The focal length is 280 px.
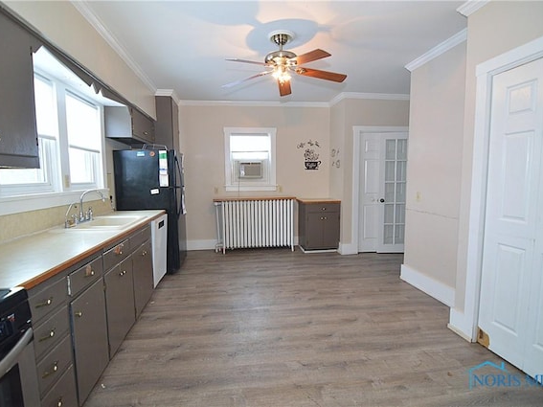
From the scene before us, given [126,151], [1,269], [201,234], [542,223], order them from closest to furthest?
[1,269] < [542,223] < [126,151] < [201,234]

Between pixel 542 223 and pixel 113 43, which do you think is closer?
pixel 542 223

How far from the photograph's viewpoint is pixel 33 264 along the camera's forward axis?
1336 mm

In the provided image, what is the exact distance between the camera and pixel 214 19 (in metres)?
2.35

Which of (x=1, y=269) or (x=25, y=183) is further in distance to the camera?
(x=25, y=183)

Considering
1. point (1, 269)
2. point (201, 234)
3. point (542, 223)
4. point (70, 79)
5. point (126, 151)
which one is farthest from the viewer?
point (201, 234)

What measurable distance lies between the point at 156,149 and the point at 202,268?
5.85 feet

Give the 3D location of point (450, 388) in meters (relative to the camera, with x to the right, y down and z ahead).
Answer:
(1.13, 1.17, 1.81)

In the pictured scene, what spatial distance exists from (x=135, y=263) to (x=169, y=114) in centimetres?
264

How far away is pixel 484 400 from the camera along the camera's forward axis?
1.72 meters

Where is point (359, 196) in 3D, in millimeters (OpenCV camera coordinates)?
(1484, -114, 4791)

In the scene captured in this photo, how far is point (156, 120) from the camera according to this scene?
424 centimetres

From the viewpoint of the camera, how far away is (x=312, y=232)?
4.85 meters

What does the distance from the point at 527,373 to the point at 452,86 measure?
2491 millimetres

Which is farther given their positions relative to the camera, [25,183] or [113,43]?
[113,43]

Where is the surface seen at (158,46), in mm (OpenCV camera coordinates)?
(-1136, -1576, 2789)

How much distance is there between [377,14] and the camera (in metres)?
2.35

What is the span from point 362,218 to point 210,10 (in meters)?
3.78

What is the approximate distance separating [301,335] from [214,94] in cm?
372

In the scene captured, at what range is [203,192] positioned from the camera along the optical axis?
5.04m

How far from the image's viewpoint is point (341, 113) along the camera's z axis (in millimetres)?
4708

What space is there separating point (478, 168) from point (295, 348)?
6.46 feet

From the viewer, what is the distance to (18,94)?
150 centimetres
